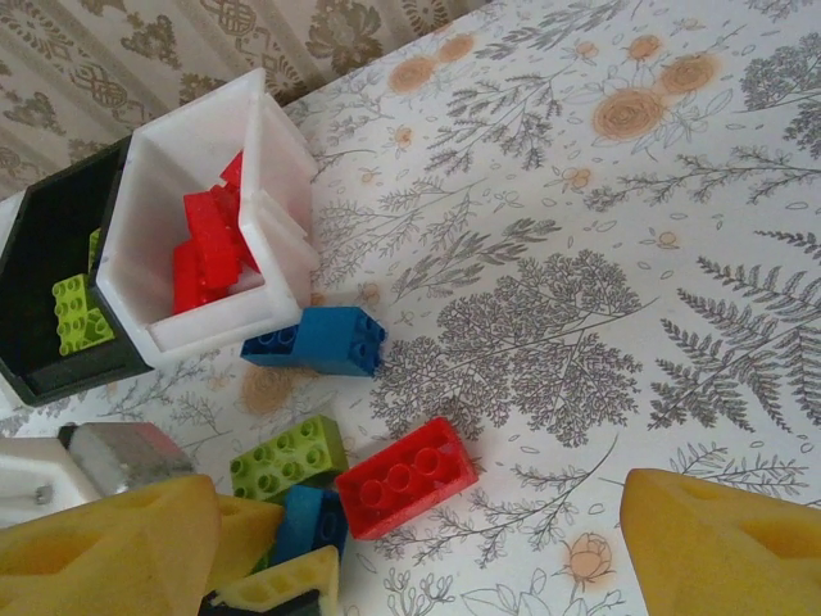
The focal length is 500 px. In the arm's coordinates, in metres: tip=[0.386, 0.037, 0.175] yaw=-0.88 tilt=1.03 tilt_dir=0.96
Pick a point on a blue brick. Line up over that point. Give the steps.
Blue brick: pixel (314, 522)
Where the gripper would land: (565, 553)
Error right in the picture: about -0.111 m
Error up in the picture: about 0.016 m
Picture right, in the arm's axes = (cos(yaw), sin(yaw)) = (cos(-0.88), sin(-0.88)) = (0.637, -0.771)
Picture up, in the arm's axes = (-sin(yaw), cos(yaw)) = (0.771, 0.637)
Move = error right * picture right + error up * picture up = -0.111 * (0.637, -0.771) + 0.016 * (0.771, 0.637) = (-0.058, 0.096) m
New position = tip + move = (0.386, 0.037) + (-0.058, 0.096) = (0.328, 0.133) m
Length of the move = sqrt((-0.058)^2 + 0.096^2) = 0.112 m
Already lined up (within 0.02 m)? 0.112 >= 0.02, so no
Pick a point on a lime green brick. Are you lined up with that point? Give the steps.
Lime green brick: pixel (305, 454)
Where the gripper would land: (565, 553)
Error right in the picture: about -0.124 m
Error up in the picture: about 0.051 m
Picture right, in the arm's axes = (cos(yaw), sin(yaw)) = (cos(-0.88), sin(-0.88)) = (0.637, -0.771)
Picture up, in the arm's axes = (-sin(yaw), cos(yaw)) = (0.771, 0.637)
Move = error right * picture right + error up * picture up = -0.124 * (0.637, -0.771) + 0.051 * (0.771, 0.637) = (-0.040, 0.128) m
New position = tip + move = (0.386, 0.037) + (-0.040, 0.128) = (0.346, 0.165) m
Length of the move = sqrt((-0.040)^2 + 0.128^2) = 0.134 m
Lined up (within 0.02 m)? 0.134 >= 0.02, so no
